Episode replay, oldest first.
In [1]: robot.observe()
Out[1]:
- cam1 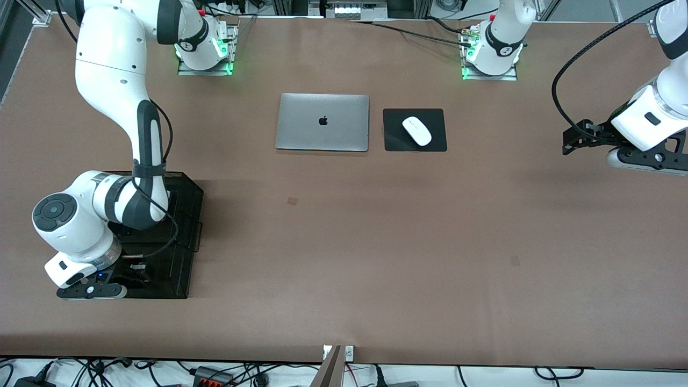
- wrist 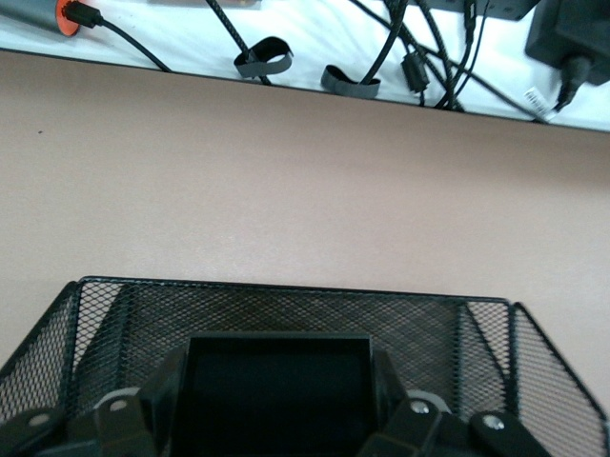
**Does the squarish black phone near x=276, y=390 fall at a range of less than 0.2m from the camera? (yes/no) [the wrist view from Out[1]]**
yes

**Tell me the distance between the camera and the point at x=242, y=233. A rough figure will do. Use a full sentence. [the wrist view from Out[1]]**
The distance from the camera to the point at x=242, y=233 is 0.27m.

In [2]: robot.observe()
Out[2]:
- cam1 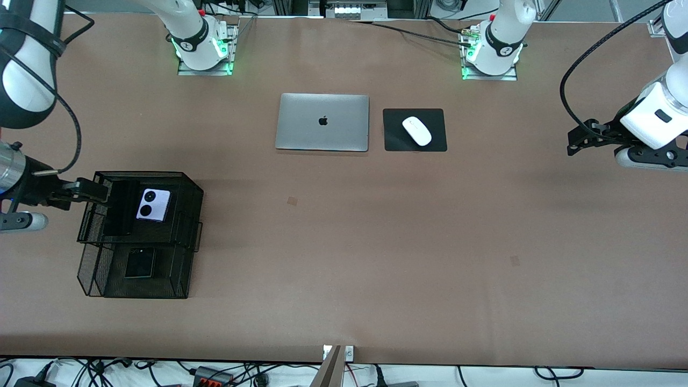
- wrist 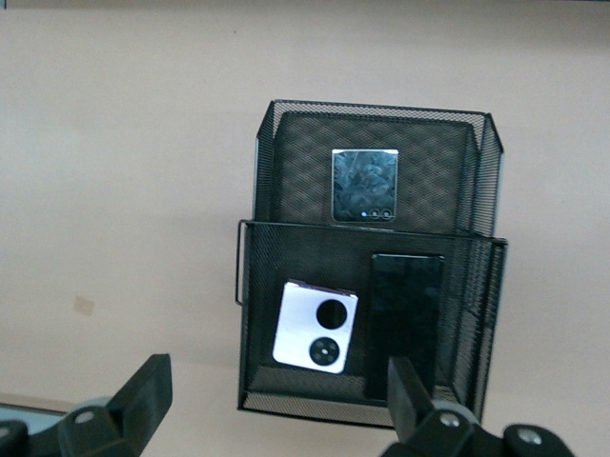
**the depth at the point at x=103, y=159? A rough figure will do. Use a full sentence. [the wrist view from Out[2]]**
Along the camera's viewing axis, the point at x=103, y=159 is 0.52m out.

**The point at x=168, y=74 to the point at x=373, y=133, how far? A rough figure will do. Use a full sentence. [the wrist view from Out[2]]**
The actual distance between the point at x=168, y=74 and the point at x=373, y=133 is close to 0.29m.

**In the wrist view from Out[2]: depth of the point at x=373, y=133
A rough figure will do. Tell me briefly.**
The point at x=373, y=133 sits 0.49m from the camera.

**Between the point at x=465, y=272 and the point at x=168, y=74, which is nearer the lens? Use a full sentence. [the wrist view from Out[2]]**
Of the two, the point at x=168, y=74 and the point at x=465, y=272, the one nearest the camera is the point at x=465, y=272.

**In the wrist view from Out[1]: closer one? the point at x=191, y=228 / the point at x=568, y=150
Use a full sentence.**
Looking at the point at x=191, y=228 and the point at x=568, y=150, the camera sits closer to the point at x=191, y=228.

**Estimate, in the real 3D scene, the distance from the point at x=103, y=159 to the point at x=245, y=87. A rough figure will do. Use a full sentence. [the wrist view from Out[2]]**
The real-world distance between the point at x=103, y=159 and the point at x=245, y=87 is approximately 0.23m.

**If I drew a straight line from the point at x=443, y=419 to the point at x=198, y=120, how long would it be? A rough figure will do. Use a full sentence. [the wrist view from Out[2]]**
The distance of the point at x=443, y=419 from the point at x=198, y=120 is about 0.49m.

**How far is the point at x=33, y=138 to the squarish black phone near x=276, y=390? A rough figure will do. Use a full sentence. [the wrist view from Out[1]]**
A straight line from the point at x=33, y=138 to the squarish black phone near x=276, y=390 would be 0.26m long.

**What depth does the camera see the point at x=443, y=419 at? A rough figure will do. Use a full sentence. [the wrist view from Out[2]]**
The point at x=443, y=419 has a depth from the camera of 0.10m.

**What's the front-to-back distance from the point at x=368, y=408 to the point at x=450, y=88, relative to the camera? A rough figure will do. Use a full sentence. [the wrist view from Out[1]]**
Relative to the camera, the point at x=450, y=88 is deeper than the point at x=368, y=408 by 0.17m.

